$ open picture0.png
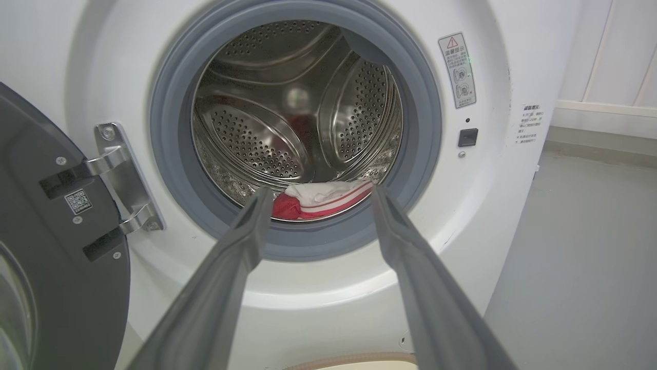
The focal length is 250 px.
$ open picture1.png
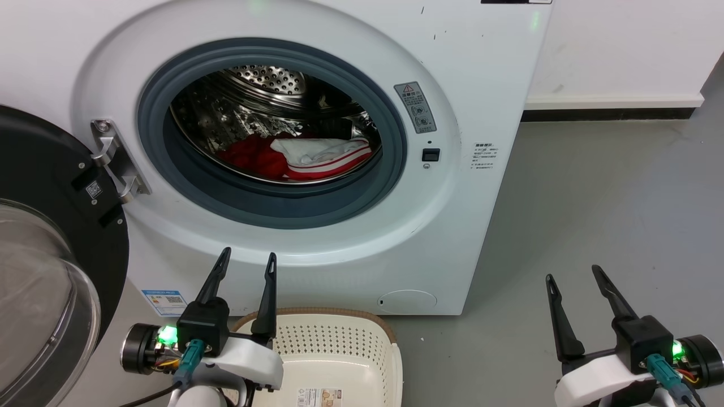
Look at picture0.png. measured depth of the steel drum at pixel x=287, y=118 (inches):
26.2
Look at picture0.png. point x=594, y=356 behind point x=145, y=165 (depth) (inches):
7.3
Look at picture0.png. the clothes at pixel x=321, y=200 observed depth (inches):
18.8
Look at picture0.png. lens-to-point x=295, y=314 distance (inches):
16.2
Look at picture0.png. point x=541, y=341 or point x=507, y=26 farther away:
point x=541, y=341
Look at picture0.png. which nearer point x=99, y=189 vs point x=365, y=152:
point x=99, y=189
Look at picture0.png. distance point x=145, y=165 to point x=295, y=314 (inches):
12.2
